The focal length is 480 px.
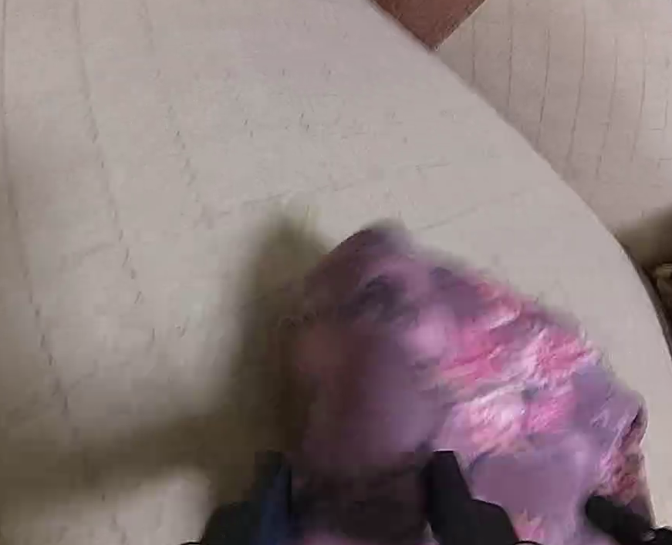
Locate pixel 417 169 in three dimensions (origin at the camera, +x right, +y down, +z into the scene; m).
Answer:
(0.045, -0.058, 0.259)

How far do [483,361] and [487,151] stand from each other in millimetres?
242

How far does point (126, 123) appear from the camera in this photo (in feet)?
0.53

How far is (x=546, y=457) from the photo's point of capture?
0.13m

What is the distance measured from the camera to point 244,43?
0.22m

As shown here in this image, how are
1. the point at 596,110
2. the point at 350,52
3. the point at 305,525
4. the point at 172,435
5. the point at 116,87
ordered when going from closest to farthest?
the point at 305,525 < the point at 172,435 < the point at 116,87 < the point at 350,52 < the point at 596,110

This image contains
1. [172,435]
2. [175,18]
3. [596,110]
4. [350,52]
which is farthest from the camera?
[596,110]

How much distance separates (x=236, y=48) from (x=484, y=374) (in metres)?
0.19

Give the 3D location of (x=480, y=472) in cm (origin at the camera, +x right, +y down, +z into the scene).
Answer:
(3.9, 5.4, 11.7)

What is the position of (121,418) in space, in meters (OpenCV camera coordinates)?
(-0.062, 0.039, 0.121)

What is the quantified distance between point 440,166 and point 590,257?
196 mm

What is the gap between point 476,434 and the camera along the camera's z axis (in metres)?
0.12

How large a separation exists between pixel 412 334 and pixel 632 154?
0.41m

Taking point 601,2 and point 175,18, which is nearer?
point 175,18

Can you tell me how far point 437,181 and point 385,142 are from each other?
0.130ft

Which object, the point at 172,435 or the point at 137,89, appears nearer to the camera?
the point at 172,435

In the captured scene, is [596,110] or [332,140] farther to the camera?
[596,110]

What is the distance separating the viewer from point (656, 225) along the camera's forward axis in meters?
0.44

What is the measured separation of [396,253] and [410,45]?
262 mm

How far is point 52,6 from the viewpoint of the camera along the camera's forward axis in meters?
0.15

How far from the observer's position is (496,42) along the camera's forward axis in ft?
1.13

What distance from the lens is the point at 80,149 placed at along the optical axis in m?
0.14

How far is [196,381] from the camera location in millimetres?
140
